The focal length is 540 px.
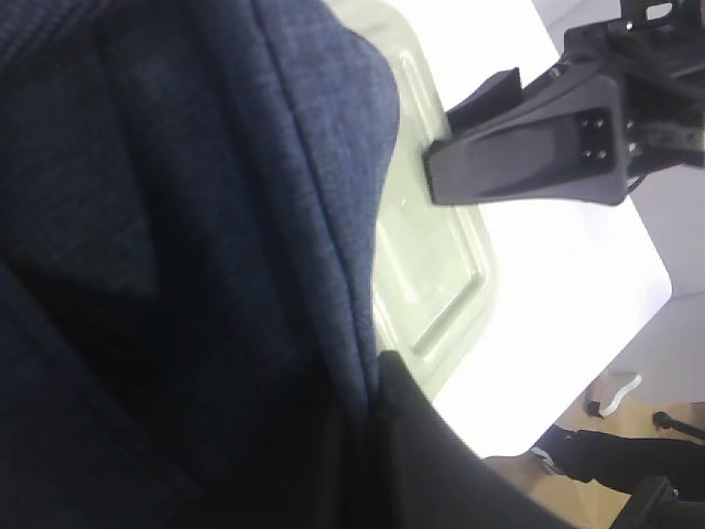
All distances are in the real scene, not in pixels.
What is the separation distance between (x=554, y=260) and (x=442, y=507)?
1.897 feet

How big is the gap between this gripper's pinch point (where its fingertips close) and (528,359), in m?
0.45

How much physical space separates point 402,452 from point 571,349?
1.804 ft

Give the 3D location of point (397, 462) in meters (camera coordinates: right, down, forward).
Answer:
(0.006, 0.030, 0.077)

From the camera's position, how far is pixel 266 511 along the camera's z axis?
0.210 ft

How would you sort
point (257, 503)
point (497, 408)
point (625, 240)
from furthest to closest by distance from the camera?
point (625, 240) > point (497, 408) > point (257, 503)

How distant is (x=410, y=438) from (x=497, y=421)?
17.03 inches

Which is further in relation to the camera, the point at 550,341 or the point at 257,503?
the point at 550,341

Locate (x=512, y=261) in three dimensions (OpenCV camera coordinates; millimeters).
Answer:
(164, 16, 556)

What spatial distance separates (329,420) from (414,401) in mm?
16

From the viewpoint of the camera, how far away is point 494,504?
0.215 ft

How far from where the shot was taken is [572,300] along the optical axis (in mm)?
602

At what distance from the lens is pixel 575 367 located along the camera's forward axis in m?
0.57

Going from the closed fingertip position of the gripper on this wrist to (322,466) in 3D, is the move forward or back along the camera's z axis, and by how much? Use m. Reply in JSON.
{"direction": "back", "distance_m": 0.045}

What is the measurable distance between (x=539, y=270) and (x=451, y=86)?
216 mm

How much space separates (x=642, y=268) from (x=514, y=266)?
0.27 metres

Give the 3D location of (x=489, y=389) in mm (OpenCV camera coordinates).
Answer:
(122, 128, 485)

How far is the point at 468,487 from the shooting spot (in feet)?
0.23

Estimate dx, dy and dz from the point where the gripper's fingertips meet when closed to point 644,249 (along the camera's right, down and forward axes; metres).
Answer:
(0.393, -0.027, 0.619)

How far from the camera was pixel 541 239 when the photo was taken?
59.8cm

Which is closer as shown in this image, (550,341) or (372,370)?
(372,370)

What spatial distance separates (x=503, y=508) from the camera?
0.07 meters

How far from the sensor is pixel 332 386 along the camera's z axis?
0.10 m

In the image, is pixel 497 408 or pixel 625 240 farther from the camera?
pixel 625 240

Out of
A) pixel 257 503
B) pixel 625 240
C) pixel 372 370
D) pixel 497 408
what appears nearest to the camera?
pixel 257 503

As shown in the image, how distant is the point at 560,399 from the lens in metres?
0.54
